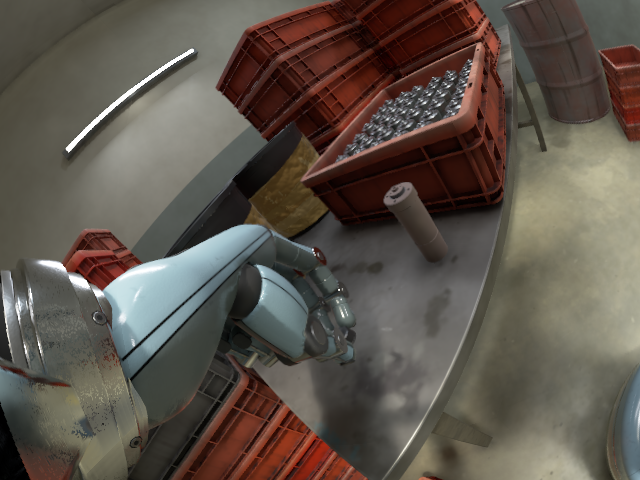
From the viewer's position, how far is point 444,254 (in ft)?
0.873

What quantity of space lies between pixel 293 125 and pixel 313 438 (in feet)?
2.280

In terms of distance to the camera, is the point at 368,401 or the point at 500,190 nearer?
the point at 368,401

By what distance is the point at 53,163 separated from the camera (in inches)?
39.85

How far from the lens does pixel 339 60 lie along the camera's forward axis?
62.0cm

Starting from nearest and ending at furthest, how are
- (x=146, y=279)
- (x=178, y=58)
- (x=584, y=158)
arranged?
1. (x=146, y=279)
2. (x=584, y=158)
3. (x=178, y=58)

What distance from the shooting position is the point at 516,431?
51.6cm

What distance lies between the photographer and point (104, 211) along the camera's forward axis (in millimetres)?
1252

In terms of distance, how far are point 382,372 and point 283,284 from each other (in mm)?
168

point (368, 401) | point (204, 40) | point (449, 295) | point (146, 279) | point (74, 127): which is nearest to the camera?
point (146, 279)

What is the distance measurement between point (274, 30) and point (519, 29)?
1668 mm

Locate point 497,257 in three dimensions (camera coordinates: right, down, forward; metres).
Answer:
(0.186, 0.018, 0.230)

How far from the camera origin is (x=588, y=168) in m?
0.849

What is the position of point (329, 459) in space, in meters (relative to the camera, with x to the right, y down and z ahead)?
(0.024, 0.546, 0.490)

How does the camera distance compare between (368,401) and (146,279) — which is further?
(368,401)

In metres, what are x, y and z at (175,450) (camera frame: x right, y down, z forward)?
(-0.260, 0.379, 0.311)

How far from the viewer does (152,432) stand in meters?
0.295

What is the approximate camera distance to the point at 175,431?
31.9 cm

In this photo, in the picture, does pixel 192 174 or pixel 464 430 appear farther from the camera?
pixel 192 174

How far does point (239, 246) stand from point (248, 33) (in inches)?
24.36

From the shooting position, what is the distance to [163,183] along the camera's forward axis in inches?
58.12

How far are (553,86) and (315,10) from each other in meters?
1.645

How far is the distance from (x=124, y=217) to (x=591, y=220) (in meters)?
2.550
